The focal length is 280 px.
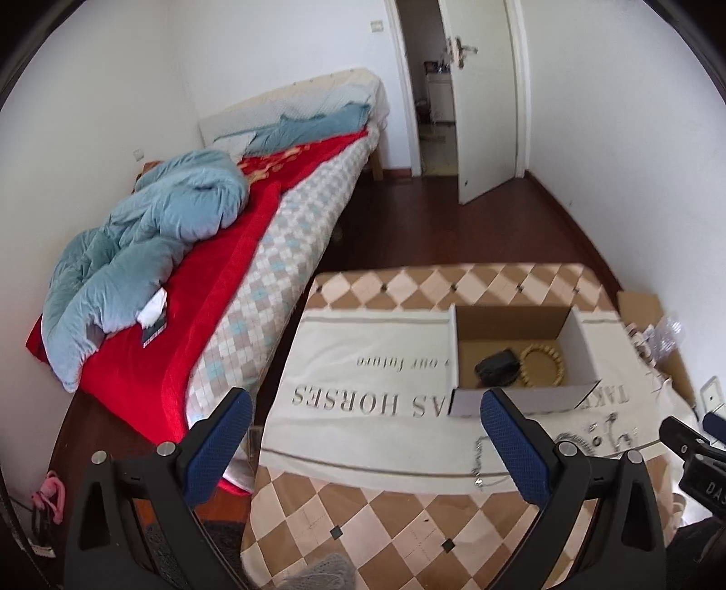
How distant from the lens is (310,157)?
44.84 inches

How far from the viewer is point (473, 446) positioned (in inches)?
10.80

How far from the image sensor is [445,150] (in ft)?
8.248

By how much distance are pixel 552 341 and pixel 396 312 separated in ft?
0.823

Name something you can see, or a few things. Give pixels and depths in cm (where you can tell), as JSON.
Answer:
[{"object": "smooth cream runner", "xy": [363, 363], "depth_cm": 38.3}, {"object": "black matte band", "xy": [497, 366]}, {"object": "bed", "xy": [254, 282], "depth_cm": 53.4}, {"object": "open cardboard box", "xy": [517, 402]}, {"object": "counter", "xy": [409, 536], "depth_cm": 21.4}]

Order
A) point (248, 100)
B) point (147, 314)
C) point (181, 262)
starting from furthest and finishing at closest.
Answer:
1. point (248, 100)
2. point (181, 262)
3. point (147, 314)

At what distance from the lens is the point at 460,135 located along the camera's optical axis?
127.2 centimetres

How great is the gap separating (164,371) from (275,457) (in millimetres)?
235

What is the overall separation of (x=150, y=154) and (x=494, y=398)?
7.833 feet

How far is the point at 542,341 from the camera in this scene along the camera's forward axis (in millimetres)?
348

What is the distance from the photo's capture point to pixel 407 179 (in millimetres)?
2008

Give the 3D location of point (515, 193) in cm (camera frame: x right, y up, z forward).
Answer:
(106.4, 81.4, 164.4)

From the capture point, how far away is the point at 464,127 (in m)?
1.243

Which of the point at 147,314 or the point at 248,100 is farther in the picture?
the point at 248,100

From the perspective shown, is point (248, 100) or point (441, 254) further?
point (248, 100)

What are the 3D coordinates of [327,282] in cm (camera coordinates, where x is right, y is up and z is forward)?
(-7.1, 4.8, 52.2)

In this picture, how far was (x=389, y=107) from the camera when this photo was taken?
5.394 ft

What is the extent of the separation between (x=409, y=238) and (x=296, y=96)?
4.649 feet
